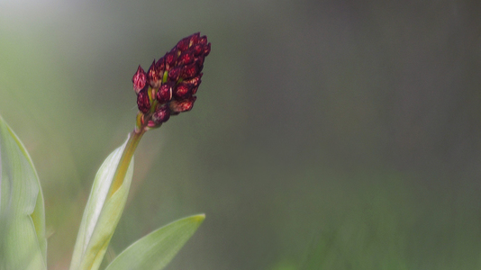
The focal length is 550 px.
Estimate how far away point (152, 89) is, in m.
0.26
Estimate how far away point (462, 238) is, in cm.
32.5
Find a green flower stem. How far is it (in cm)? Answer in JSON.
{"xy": [126, 159], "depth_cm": 25.6}
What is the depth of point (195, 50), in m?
0.25
